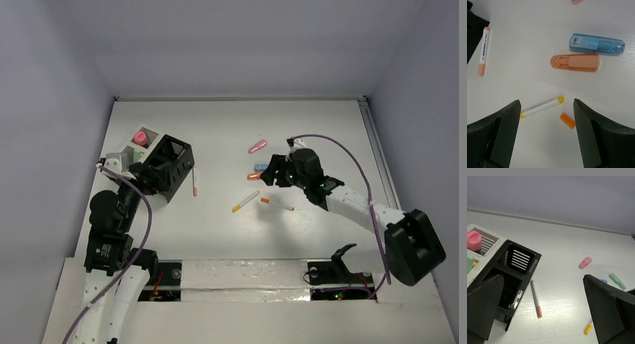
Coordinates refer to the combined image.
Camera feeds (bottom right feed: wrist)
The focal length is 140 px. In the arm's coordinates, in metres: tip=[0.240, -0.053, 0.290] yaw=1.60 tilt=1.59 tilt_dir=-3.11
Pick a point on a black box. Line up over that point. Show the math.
Black box: pixel (514, 272)
Going straight down, the gripper lands at: (514, 335)
Gap right in the image: about -0.032 m
Gap up in the image: about 0.104 m
Image right, in the arm's axes = (cos(yaw), sin(yaw)) = (cos(1.60), sin(1.60)) = (-0.029, 1.000)
Image up, in the arm's axes = (-sin(yaw), cos(yaw)) = (-1.000, -0.029)
Move = gap right * image right + gap up * image up = -0.032 * (-0.029, 1.000) + 0.104 * (-1.000, -0.029) = (-0.103, -0.035) m
Target = tip + move = (0.240, -0.053) + (-0.103, -0.035) = (0.137, -0.088) m
Length of the move = sqrt((-0.103)^2 + (-0.035)^2) = 0.109 m
Lined up to begin with (within 0.02 m)? 0.109 >= 0.02, so no
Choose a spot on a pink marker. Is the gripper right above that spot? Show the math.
Pink marker: pixel (472, 240)
Going straight down, the gripper lands at: (514, 335)
Gap right in the image: about -0.140 m
Gap up in the image: about 0.159 m
Image right, in the arm's axes = (cos(yaw), sin(yaw)) = (cos(1.60), sin(1.60)) = (-0.029, 1.000)
Image up, in the arm's axes = (-sin(yaw), cos(yaw)) = (-1.000, -0.029)
Move = gap right * image right + gap up * image up = -0.140 * (-0.029, 1.000) + 0.159 * (-1.000, -0.029) = (-0.155, -0.145) m
Target = tip + move = (0.240, -0.053) + (-0.155, -0.145) = (0.085, -0.198) m
Length of the move = sqrt((-0.155)^2 + (-0.145)^2) = 0.212 m
Lined up (within 0.02 m)? 0.212 >= 0.02, so no
